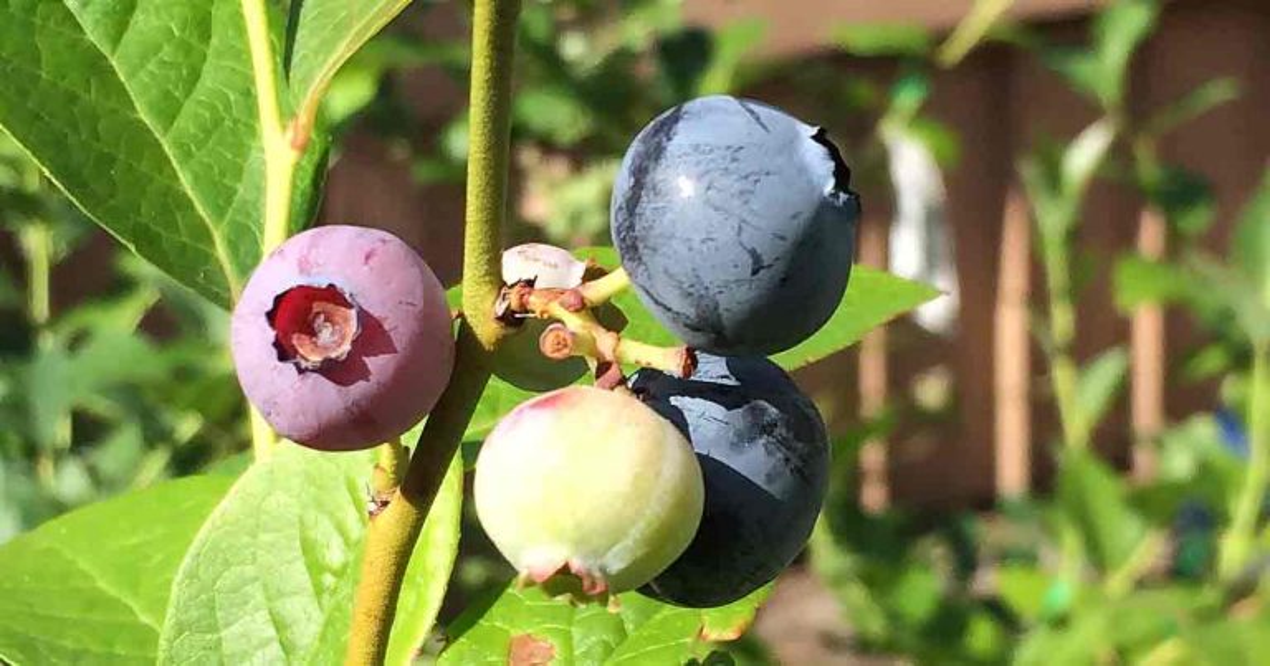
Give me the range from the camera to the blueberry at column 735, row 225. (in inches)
Looks like 5.6 inches.
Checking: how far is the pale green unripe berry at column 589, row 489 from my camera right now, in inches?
About 5.5 inches from the camera.
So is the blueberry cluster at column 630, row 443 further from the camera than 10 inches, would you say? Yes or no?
no
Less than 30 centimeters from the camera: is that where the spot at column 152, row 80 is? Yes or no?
yes
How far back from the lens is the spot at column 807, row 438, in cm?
Roughly 15.5 centimeters.
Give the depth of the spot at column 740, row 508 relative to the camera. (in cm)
Looks like 15.2 centimeters.
